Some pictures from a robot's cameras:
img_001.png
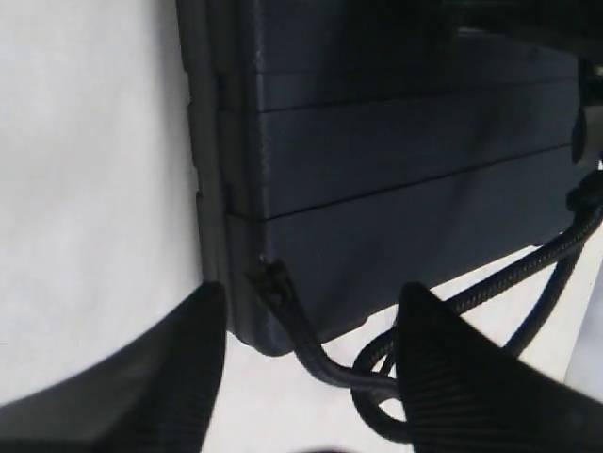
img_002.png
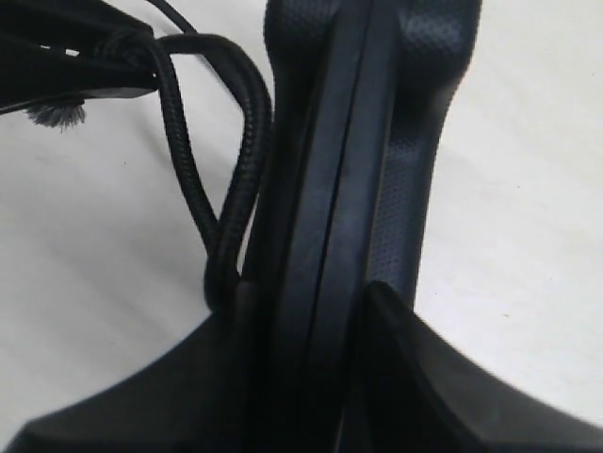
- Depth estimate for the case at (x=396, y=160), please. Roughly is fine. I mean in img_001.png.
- Approximately 20 cm.
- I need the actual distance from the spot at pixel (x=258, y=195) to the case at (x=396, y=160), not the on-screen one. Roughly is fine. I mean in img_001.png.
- Approximately 7 cm.
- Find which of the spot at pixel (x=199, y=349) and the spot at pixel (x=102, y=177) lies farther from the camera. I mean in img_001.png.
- The spot at pixel (x=102, y=177).
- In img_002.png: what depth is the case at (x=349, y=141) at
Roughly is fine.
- Approximately 11 cm.
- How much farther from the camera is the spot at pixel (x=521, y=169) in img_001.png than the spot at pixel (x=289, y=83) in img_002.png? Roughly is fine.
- 13 cm.
